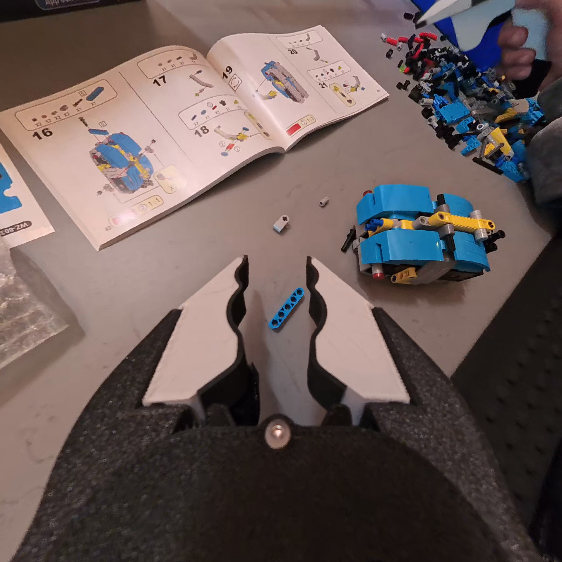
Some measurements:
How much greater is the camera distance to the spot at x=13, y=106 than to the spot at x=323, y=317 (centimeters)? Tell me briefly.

The spot at x=13, y=106 is 8.4 centimeters farther back.

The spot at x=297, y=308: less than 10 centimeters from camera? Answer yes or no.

no

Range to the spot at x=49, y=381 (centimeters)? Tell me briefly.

Depth: 14.0 centimeters.

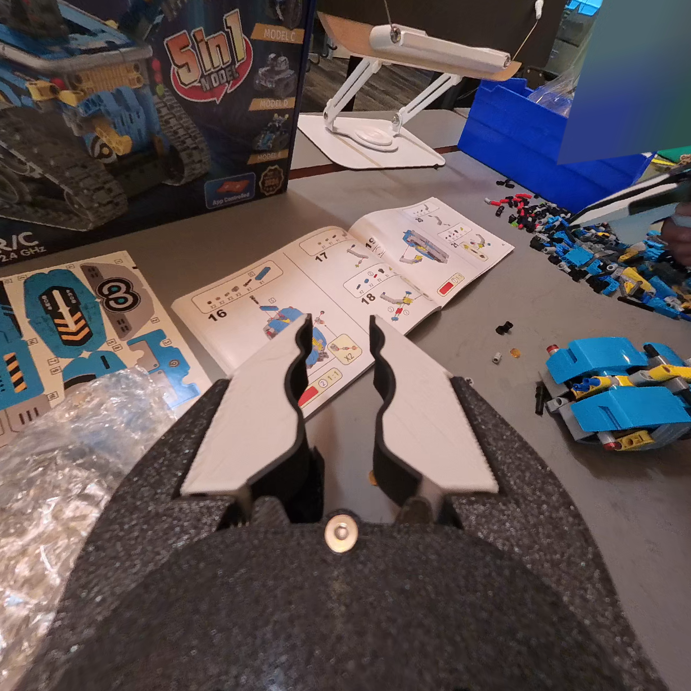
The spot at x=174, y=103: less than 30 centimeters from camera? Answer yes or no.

yes

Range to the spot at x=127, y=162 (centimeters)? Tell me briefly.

Depth: 20.0 centimeters.

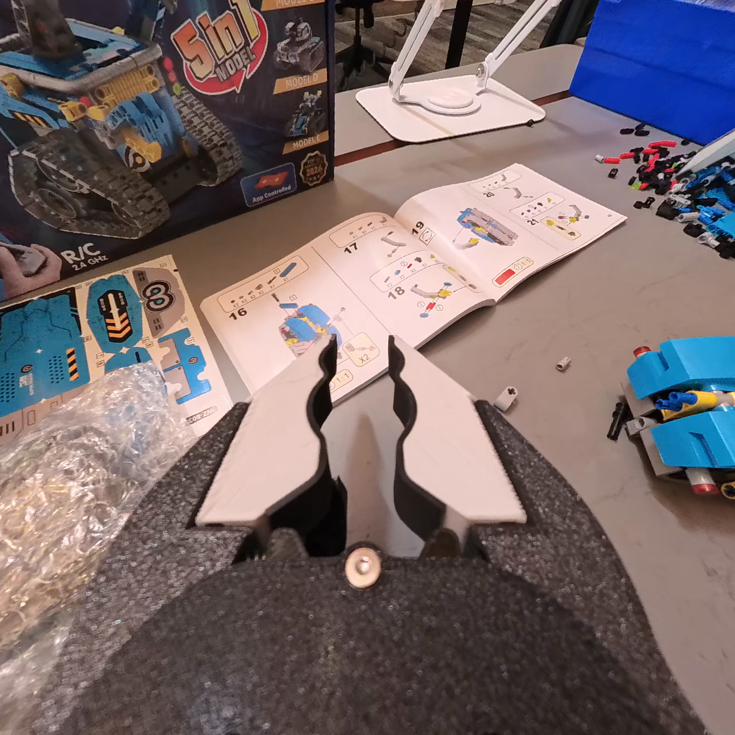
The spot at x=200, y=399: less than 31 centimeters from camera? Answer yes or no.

yes

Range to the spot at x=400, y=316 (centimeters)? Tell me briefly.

Depth: 21.1 centimeters.

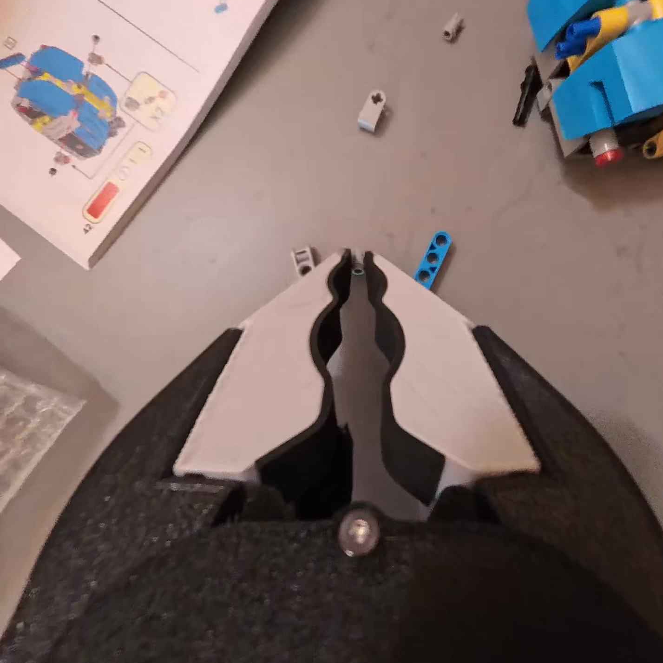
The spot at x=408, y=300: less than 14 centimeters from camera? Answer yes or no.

yes

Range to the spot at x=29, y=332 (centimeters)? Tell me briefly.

Depth: 17.1 centimeters.

